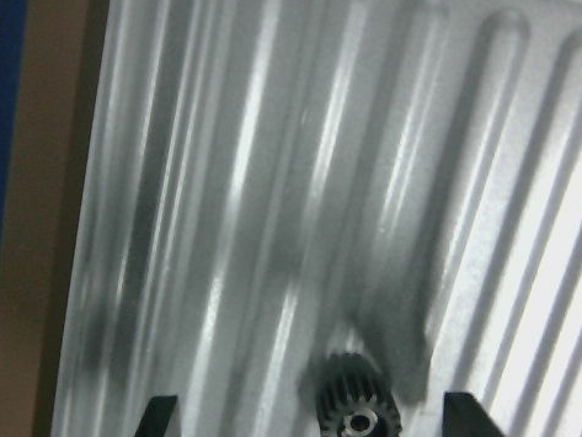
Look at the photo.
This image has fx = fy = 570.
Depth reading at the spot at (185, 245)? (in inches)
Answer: 5.8 in
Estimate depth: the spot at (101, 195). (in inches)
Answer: 5.6 in
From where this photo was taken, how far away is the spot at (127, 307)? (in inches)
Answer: 5.9 in
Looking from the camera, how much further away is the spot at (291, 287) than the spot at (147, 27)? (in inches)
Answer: 0.8 in
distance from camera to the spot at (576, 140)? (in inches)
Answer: 5.7 in
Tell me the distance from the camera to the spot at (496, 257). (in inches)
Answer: 6.0 in
